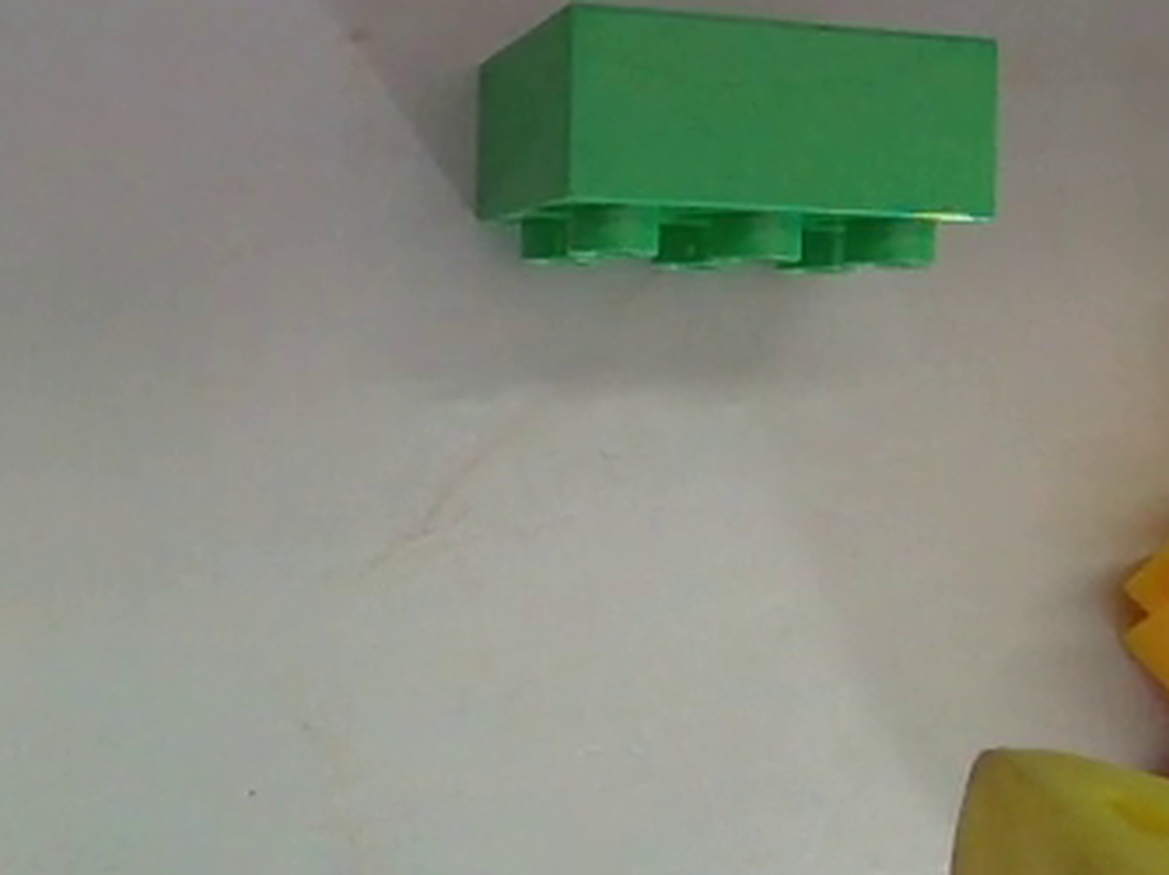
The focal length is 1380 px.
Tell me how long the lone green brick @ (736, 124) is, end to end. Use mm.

~55 mm.

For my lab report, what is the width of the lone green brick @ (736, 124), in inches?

~1.0 in.

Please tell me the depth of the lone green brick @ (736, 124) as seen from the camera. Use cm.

~13.6 cm.

